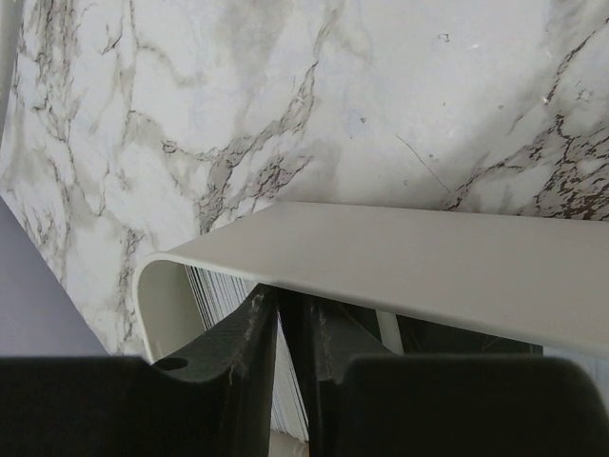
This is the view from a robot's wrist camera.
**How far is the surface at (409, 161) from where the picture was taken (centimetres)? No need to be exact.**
The surface at (409, 161) lies at roughly 17 cm from the camera.

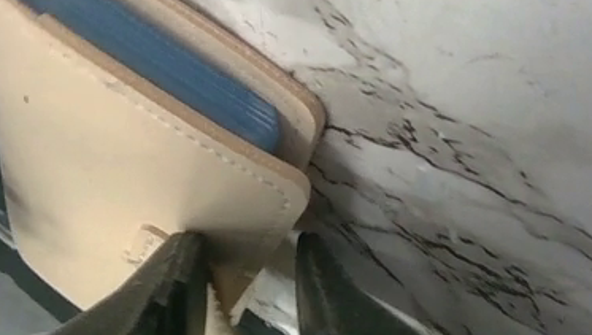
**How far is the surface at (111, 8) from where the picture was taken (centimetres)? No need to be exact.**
The surface at (111, 8) lies at roughly 13 cm from the camera.

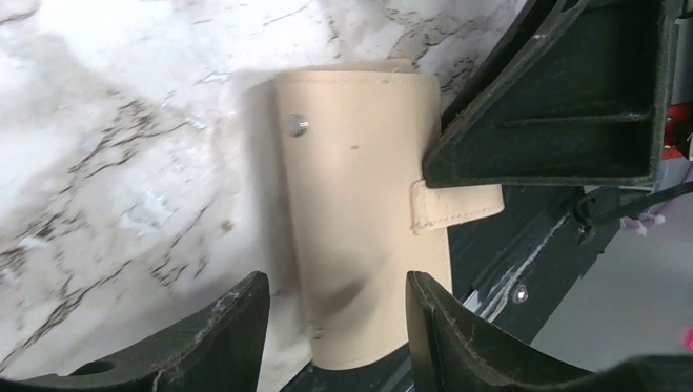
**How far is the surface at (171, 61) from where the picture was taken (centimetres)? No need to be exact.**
The surface at (171, 61) lies at roughly 14 cm from the camera.

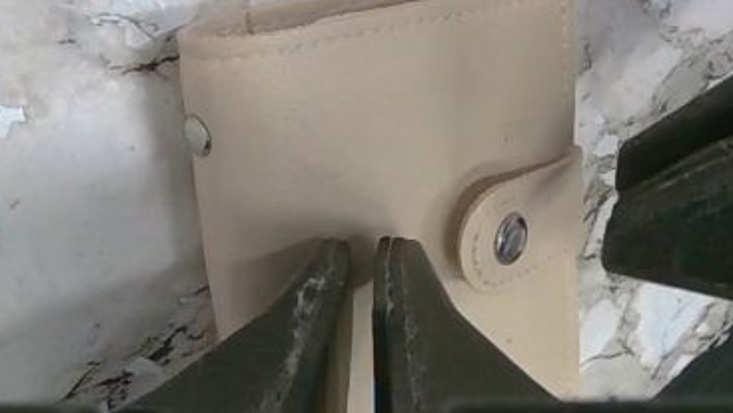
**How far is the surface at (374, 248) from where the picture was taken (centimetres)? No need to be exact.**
The surface at (374, 248) lies at roughly 15 cm from the camera.

